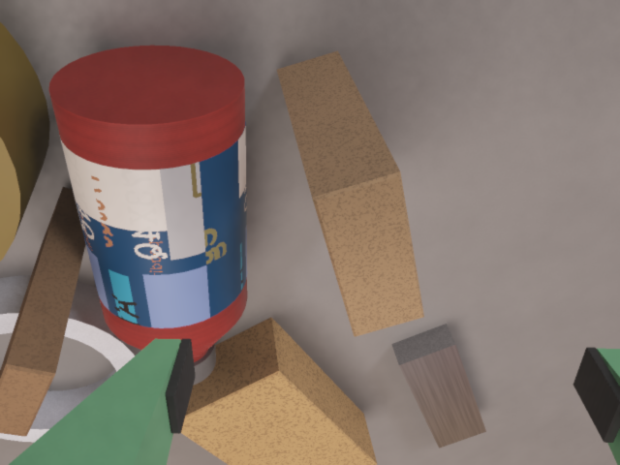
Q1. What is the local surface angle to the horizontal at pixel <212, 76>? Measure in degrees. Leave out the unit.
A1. 90

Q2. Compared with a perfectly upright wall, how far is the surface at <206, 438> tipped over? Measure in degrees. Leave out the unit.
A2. 90

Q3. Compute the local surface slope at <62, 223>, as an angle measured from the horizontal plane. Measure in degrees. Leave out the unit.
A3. 90

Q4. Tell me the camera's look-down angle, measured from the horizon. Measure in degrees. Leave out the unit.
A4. 50

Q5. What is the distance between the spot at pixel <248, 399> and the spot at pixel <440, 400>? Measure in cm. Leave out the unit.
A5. 13.3

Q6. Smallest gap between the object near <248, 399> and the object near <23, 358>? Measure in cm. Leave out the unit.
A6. 9.2

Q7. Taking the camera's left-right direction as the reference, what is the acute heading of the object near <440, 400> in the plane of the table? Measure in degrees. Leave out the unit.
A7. 69

